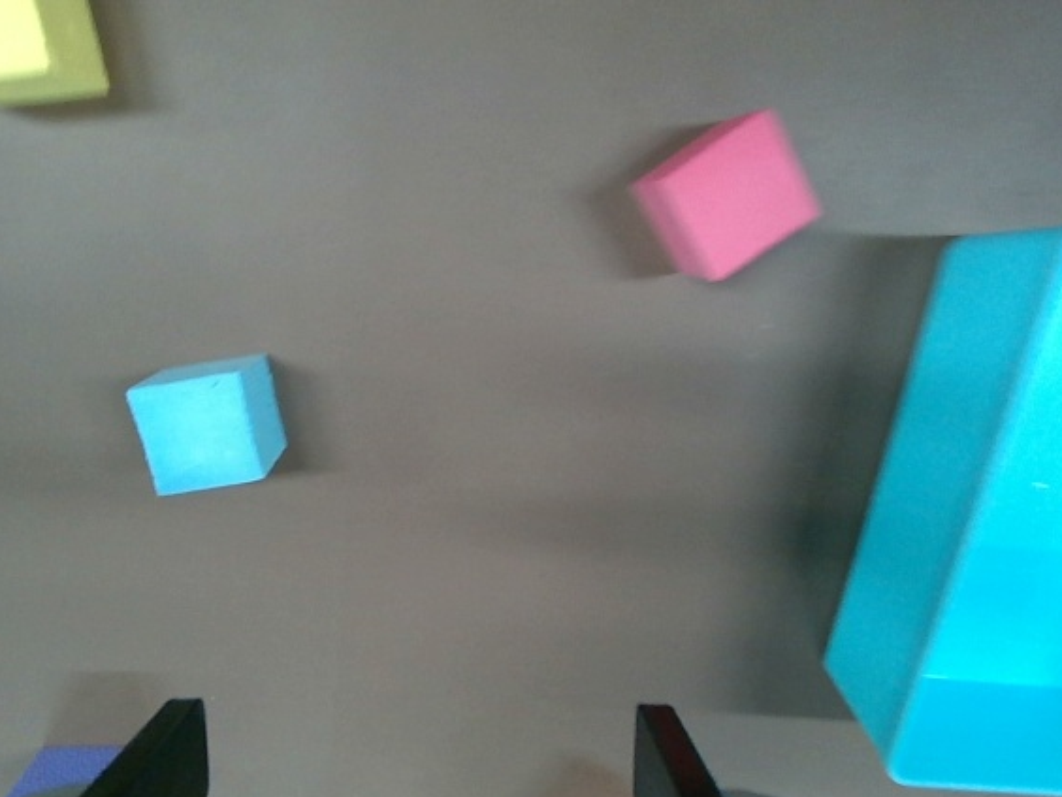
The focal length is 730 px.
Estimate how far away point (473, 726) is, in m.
0.523
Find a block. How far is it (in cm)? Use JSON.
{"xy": [949, 650], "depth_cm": 51.6}
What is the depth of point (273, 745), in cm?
52.2
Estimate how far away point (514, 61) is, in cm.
39.0
